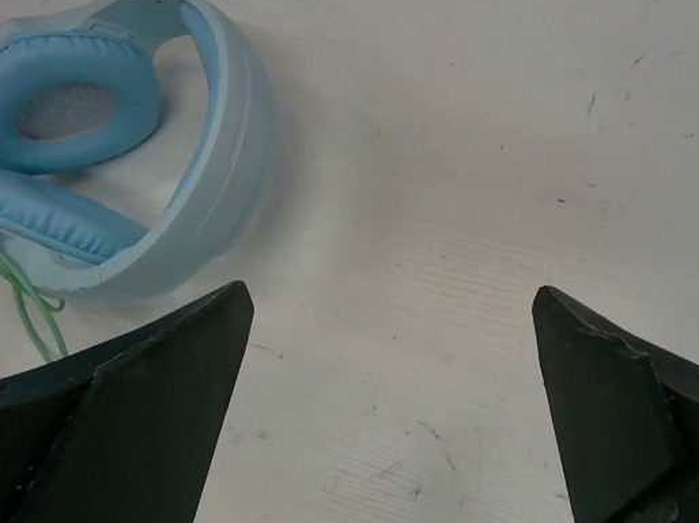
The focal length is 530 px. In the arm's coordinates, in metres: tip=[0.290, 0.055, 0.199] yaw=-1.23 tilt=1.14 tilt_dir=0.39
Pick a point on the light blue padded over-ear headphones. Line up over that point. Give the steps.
Light blue padded over-ear headphones: at (74, 245)
Spot straight below the gripper: (433, 341)
Error right in the picture: about -0.184 m
Error up in the picture: about 0.043 m
Picture right, in the arm's axes = (cos(yaw), sin(yaw)) = (cos(-1.23), sin(-1.23)) = (0.334, -0.942)
Picture up, in the arm's axes = (-sin(yaw), cos(yaw)) = (0.942, 0.334)
Move = error right * picture right + error up * picture up = -0.184 * (0.334, -0.942) + 0.043 * (0.942, 0.334) = (-0.021, 0.188) m
New position = tip + move = (0.290, 0.055) + (-0.021, 0.188) = (0.269, 0.243) m
Length of the move = sqrt((-0.021)^2 + 0.188^2) = 0.189 m
Lined up to begin with (within 0.02 m)? 0.189 >= 0.02, so no
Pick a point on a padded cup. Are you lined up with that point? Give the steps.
Padded cup: at (30, 64)
Spot straight below the gripper: (433, 341)
Error right in the picture: about -0.217 m
Error up in the picture: about 0.142 m
Picture right, in the arm's axes = (cos(yaw), sin(yaw)) = (cos(-1.23), sin(-1.23)) = (0.334, -0.942)
Picture up, in the arm's axes = (-sin(yaw), cos(yaw)) = (0.942, 0.334)
Move = error right * picture right + error up * picture up = -0.217 * (0.334, -0.942) + 0.142 * (0.942, 0.334) = (0.061, 0.252) m
New position = tip + move = (0.290, 0.055) + (0.061, 0.252) = (0.351, 0.307) m
Length of the move = sqrt(0.061^2 + 0.252^2) = 0.259 m
Lined up (within 0.02 m)? 0.259 >= 0.02, so no
